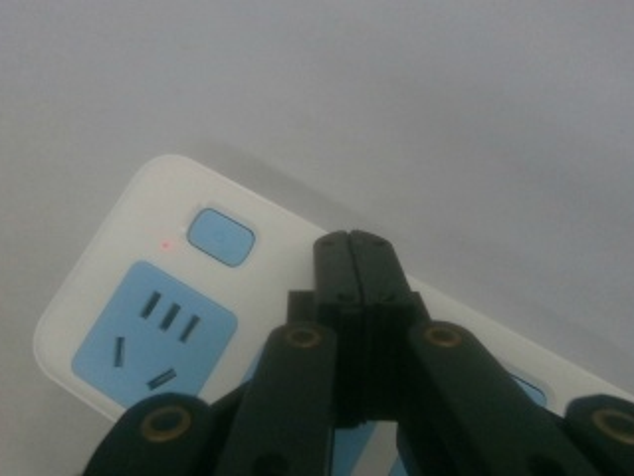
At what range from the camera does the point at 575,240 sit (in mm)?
144

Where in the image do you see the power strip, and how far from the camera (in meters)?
(143, 298), 0.114 meters

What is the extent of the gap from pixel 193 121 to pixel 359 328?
0.11 m

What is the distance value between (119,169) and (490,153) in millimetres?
132

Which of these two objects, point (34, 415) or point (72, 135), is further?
point (72, 135)

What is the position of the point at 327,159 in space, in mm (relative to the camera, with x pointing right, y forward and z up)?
(4, 153, 28)

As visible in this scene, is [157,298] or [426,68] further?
[426,68]

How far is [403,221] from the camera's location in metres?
0.15

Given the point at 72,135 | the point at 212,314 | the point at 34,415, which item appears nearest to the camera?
the point at 212,314

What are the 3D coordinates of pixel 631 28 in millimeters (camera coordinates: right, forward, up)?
(116, 159, 77)

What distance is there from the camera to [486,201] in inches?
5.83

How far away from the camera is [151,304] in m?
0.11

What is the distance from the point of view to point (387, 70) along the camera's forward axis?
0.16 m

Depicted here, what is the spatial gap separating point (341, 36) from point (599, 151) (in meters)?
0.10

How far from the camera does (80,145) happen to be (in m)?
0.16

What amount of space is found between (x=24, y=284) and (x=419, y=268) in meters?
0.14

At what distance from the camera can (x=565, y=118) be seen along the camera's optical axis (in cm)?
15.3

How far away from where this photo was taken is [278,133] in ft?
0.51

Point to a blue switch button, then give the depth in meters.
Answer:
[220, 237], 0.118 meters
